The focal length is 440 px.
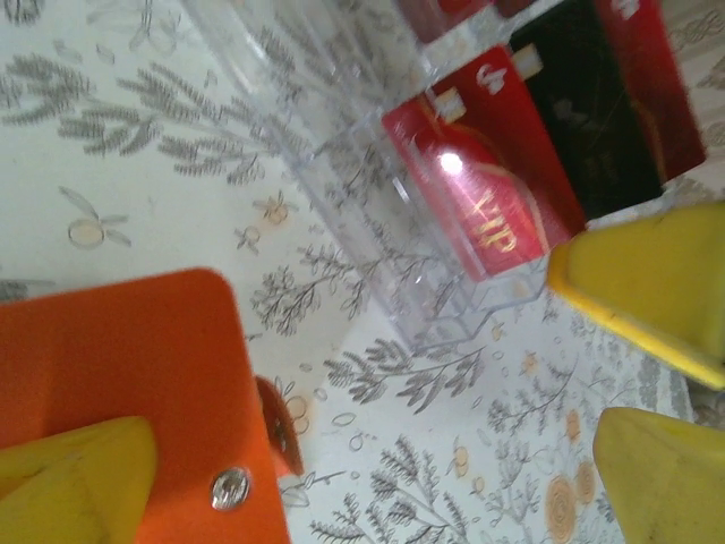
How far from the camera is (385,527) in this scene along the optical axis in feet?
0.58

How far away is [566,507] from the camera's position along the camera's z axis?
275mm

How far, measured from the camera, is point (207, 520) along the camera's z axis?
0.10m

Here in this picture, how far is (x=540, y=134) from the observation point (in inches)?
6.59

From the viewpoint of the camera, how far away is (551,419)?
0.28 metres

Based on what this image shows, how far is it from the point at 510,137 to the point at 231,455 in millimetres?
146

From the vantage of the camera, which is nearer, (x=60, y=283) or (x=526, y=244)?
(x=60, y=283)

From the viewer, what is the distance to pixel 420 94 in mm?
172

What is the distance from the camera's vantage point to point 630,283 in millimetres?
101

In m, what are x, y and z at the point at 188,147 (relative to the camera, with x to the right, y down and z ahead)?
(-0.060, -0.042, 0.149)

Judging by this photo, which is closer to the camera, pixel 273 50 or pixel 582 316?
pixel 273 50

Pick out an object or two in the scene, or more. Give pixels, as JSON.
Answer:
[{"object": "clear stand", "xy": [374, 238]}]

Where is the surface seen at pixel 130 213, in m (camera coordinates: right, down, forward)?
(-0.071, -0.018, 0.133)

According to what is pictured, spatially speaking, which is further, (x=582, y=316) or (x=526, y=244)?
(x=582, y=316)

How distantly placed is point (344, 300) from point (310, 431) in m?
0.05

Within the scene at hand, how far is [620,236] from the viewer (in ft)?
0.34

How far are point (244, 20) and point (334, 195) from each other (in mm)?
77

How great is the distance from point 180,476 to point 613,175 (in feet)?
0.62
